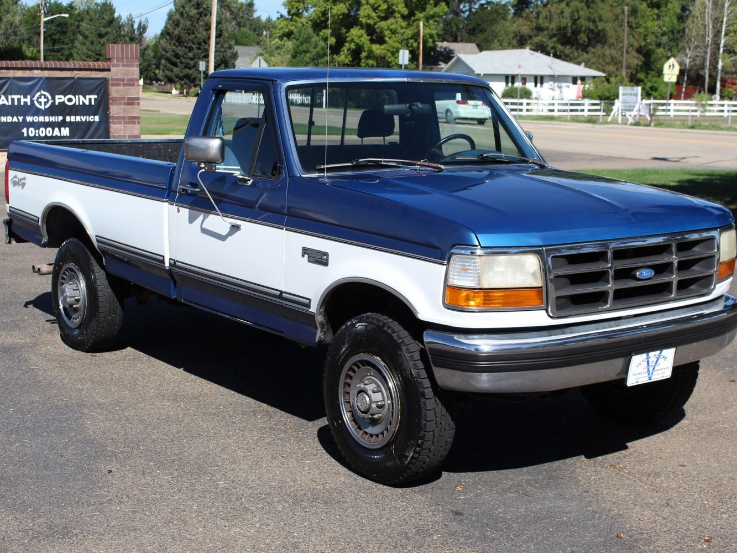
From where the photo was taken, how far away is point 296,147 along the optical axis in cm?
538

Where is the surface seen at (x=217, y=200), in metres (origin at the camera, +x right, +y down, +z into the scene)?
(-0.91, -0.45, 5.71)

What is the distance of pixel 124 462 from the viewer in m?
5.08

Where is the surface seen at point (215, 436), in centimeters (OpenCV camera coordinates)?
(-88, 92, 550)

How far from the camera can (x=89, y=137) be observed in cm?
2283

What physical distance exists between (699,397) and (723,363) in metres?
0.92

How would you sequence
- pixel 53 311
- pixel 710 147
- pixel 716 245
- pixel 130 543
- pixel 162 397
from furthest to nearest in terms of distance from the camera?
1. pixel 710 147
2. pixel 53 311
3. pixel 162 397
4. pixel 716 245
5. pixel 130 543

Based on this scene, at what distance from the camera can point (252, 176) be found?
219 inches

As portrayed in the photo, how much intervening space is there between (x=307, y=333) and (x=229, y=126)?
1.62 m

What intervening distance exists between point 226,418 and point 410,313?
163 cm

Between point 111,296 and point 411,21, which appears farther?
point 411,21

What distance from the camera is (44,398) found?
6102 mm

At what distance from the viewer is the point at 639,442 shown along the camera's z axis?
556cm

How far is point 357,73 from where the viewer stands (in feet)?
19.2

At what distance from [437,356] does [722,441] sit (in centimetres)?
218

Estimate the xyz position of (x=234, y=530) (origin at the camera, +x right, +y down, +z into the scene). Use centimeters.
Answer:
(-60, 114, 428)

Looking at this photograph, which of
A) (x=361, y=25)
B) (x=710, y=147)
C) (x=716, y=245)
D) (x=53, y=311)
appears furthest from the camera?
(x=361, y=25)

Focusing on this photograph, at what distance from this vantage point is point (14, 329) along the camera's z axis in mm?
7777

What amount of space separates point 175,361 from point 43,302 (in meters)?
2.31

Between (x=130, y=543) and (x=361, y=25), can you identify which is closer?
(x=130, y=543)

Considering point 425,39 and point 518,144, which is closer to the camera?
point 518,144

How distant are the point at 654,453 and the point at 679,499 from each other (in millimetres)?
669

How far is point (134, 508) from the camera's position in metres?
4.50
